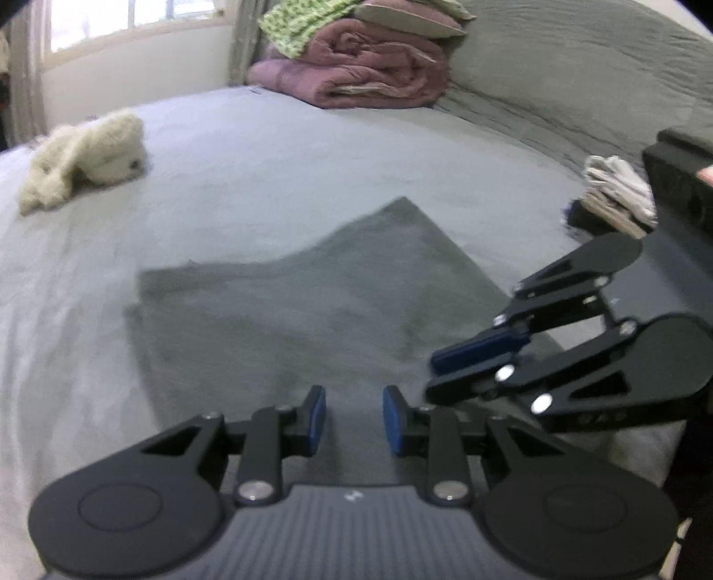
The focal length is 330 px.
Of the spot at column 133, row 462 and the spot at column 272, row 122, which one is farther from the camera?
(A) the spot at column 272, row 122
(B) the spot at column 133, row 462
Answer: A
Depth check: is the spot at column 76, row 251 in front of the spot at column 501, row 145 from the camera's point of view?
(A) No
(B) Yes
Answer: B
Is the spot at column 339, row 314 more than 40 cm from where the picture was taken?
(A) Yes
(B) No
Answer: B
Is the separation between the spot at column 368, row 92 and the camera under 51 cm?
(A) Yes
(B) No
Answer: B
